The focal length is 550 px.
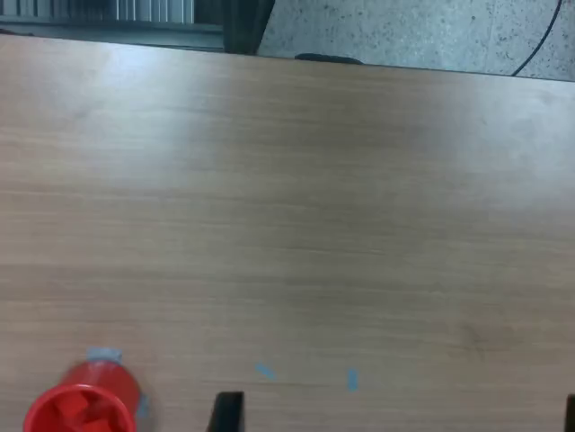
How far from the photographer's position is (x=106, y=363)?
0.543 m

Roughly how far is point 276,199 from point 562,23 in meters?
1.020

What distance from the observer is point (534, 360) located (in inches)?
23.55

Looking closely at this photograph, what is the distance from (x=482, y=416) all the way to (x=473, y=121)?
0.317 metres

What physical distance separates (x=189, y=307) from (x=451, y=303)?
0.272 meters

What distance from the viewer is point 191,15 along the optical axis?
1.021 metres

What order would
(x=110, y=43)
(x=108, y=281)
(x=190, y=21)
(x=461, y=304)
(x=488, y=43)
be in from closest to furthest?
(x=110, y=43) < (x=108, y=281) < (x=461, y=304) < (x=190, y=21) < (x=488, y=43)

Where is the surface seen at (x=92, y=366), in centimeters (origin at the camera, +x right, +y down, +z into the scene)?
(-18.5, 14.2, 52.8)

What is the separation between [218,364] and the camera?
561mm

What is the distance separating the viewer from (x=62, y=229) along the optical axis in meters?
0.524

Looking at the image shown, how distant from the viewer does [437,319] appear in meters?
0.579

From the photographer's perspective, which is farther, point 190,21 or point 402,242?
point 190,21

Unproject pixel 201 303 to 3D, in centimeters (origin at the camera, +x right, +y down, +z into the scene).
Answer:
(-8.5, 8.6, 55.0)

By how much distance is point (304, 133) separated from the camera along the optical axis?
535 millimetres

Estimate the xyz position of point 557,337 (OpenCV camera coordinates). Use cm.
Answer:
(29.1, 12.9, 59.7)

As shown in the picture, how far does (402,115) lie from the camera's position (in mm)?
543

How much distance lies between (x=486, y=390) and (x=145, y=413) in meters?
0.360

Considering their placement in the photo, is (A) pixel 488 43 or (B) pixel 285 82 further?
(A) pixel 488 43

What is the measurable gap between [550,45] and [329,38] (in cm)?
49.9

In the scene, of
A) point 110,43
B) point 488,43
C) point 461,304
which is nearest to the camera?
point 110,43

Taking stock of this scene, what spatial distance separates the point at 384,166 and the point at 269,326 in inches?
7.82

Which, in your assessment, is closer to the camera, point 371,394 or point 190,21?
point 371,394

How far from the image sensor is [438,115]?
1.793 feet
